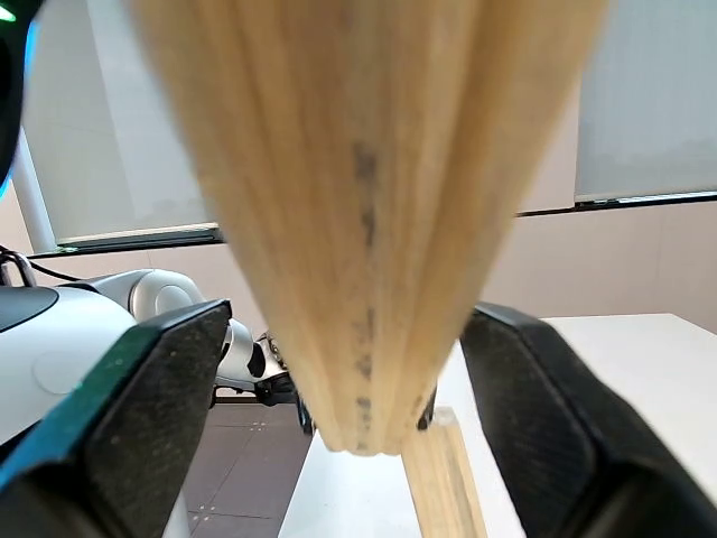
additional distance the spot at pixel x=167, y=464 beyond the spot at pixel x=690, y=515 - 1.1 inches
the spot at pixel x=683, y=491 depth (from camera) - 1.6 inches
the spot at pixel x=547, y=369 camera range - 2.4 inches
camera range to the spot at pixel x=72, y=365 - 6.0 inches
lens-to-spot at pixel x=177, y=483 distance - 2.9 inches
